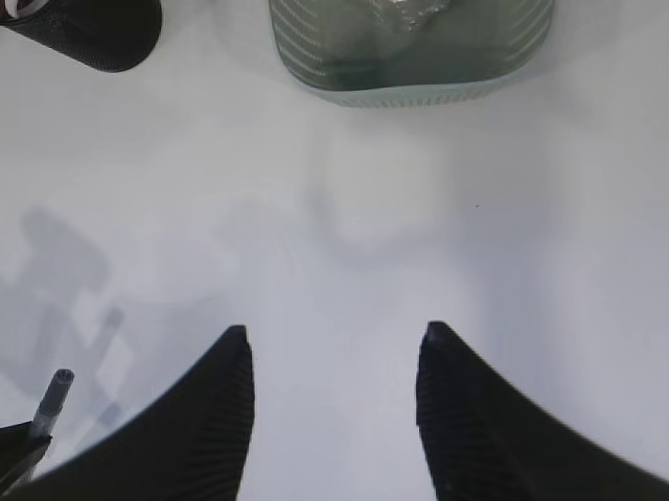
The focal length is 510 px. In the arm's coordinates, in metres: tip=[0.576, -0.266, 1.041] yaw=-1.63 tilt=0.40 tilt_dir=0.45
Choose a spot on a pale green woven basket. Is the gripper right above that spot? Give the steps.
Pale green woven basket: at (353, 60)
Going straight down, the gripper lands at: (394, 238)
Offset right in the picture ~ -0.031 m
Offset up in the picture ~ 0.126 m
Picture right, in the arm's axes = (cos(yaw), sin(yaw)) = (cos(-1.63), sin(-1.63)) = (-0.059, -0.998)
Picture up, in the arm's axes = (-sin(yaw), cos(yaw)) = (0.998, -0.059)
Move = offset right * picture right + offset up * picture up = -0.031 * (-0.059, -0.998) + 0.126 * (0.998, -0.059) = (0.128, 0.024) m
Target = tip + move = (0.576, -0.266) + (0.128, 0.024) = (0.704, -0.242) m
Length of the move = sqrt(0.128**2 + 0.024**2) = 0.130 m
Lined up (within 0.02 m)? 0.130 >= 0.02, so no
